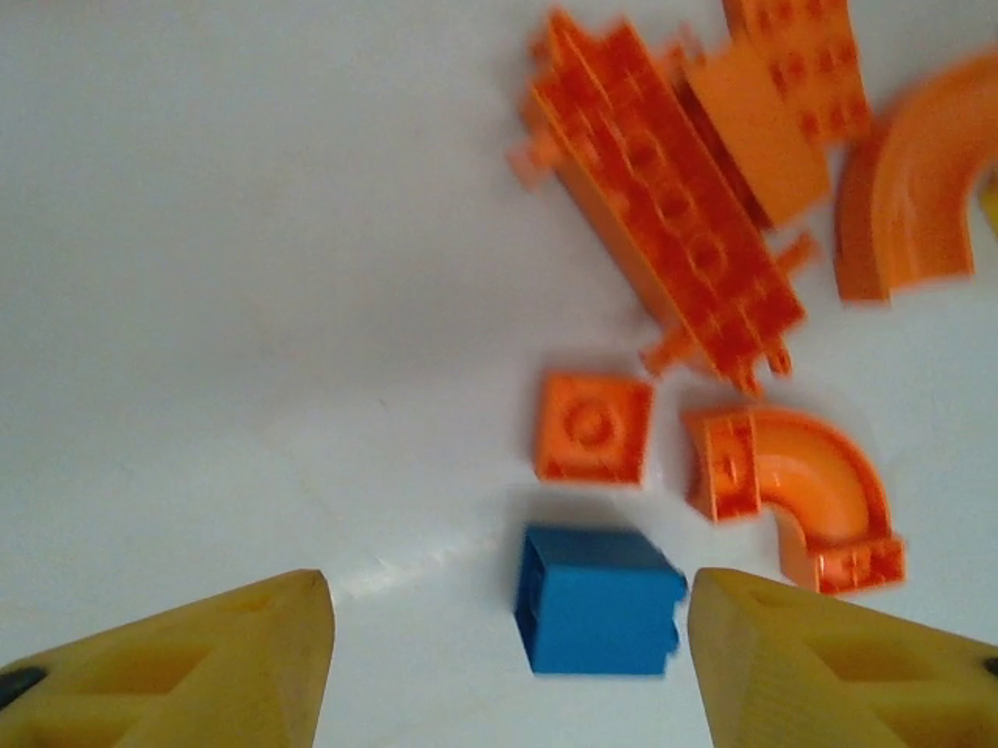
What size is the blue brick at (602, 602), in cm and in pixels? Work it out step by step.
Physical span ~ 4.8 cm
Opposite edges: (517, 598), (679, 606)
Apparent span = sqrt((679 - 517)**2 + (606 - 598)**2) = 162 px
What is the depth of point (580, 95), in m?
0.157
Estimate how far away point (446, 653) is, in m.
0.195
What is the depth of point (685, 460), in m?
0.198
